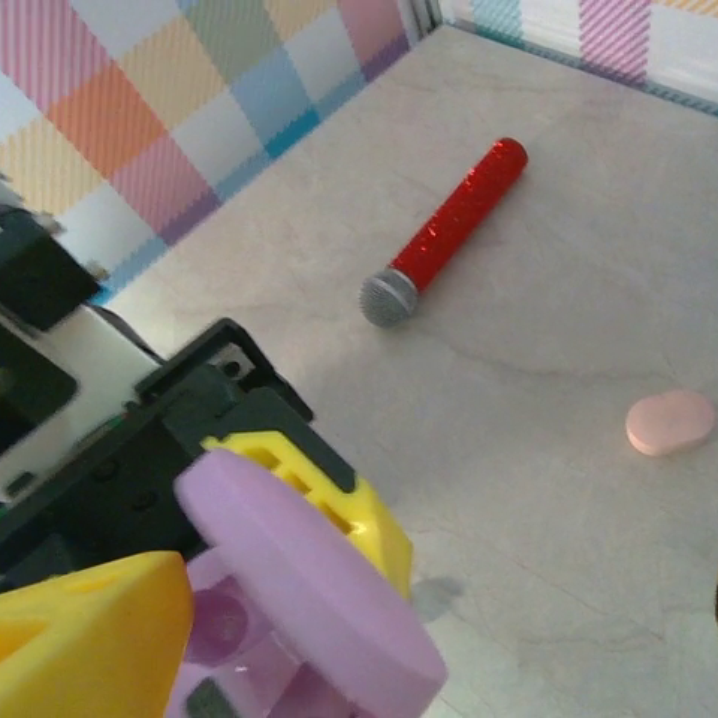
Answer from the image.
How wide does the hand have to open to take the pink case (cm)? 4.2
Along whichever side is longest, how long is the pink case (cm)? 6.1
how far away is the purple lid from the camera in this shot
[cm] 9.0
